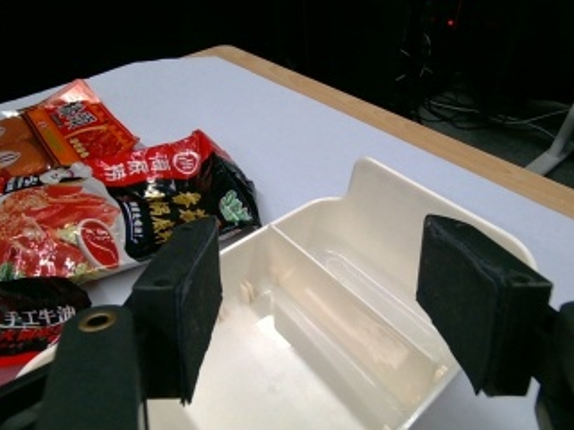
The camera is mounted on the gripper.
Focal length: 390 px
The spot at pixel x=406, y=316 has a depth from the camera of ten inches.
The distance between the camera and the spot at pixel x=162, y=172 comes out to fourteen inches.
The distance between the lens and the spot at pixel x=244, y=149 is seventeen inches.
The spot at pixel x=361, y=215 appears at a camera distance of eleven inches.
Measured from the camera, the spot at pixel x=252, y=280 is eleven inches away.
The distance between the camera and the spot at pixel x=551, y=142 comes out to sixty-five inches.
